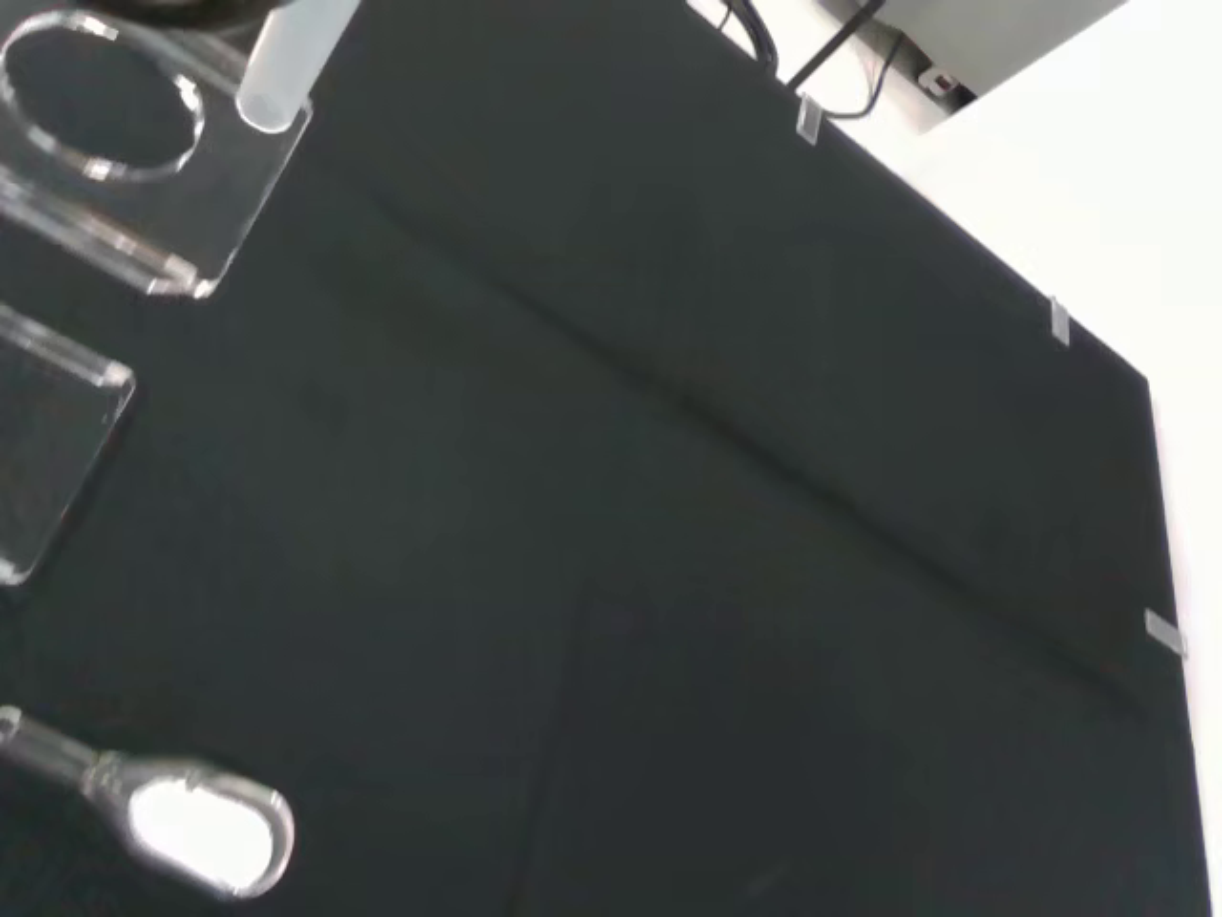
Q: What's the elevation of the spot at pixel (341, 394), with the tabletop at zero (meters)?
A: Around 0.000 m.
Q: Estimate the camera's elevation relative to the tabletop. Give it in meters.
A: Around 0.420 m.
